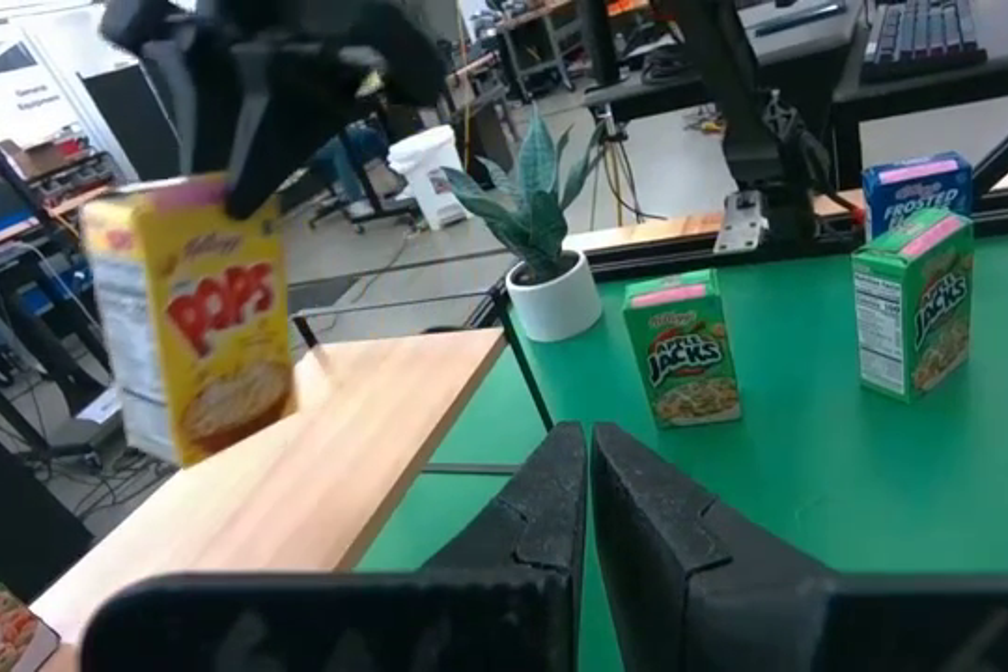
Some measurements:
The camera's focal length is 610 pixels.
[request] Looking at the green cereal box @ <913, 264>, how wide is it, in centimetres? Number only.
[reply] 8.7
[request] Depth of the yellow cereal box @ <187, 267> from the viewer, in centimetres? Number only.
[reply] 26.5
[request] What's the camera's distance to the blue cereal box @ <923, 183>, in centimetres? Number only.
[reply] 49.6
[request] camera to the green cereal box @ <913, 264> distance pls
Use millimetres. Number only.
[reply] 397
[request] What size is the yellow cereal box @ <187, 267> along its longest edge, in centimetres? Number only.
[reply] 13.0
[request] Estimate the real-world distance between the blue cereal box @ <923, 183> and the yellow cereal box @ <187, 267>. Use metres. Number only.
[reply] 0.537
